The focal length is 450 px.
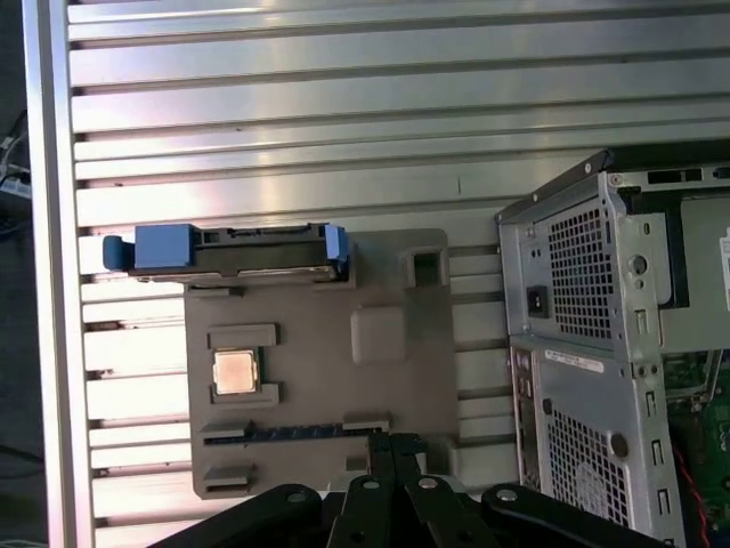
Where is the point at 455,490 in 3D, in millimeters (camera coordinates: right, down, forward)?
(25, 57, 121)

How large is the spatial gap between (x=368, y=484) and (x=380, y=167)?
0.305m

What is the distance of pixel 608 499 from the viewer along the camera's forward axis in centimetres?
23.6

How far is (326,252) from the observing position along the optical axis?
22.1cm

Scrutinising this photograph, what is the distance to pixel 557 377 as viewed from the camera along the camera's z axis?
0.932ft

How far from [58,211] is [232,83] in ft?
0.597

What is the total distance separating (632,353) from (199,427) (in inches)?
12.25

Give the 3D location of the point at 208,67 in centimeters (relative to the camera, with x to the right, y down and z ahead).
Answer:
(-13.2, -18.1, 38.1)

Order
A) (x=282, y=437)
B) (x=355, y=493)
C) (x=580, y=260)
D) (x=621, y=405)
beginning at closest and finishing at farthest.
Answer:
1. (x=355, y=493)
2. (x=621, y=405)
3. (x=580, y=260)
4. (x=282, y=437)

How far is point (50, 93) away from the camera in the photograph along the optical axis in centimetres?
37.9

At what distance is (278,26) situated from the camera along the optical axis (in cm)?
38.4

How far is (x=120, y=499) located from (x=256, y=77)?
0.369 m

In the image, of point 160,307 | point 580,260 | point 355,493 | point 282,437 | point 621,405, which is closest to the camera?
point 355,493

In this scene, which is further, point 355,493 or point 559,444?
point 559,444

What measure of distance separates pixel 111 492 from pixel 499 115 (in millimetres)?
452

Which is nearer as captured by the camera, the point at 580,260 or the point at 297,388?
the point at 580,260

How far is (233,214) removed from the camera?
37.7 cm

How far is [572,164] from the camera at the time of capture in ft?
1.266

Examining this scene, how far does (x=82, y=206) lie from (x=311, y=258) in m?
0.265

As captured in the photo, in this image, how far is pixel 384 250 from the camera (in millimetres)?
373

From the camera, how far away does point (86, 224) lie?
0.375m

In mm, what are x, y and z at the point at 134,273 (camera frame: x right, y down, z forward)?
(-111, -4, 219)

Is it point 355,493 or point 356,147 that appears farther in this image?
point 356,147
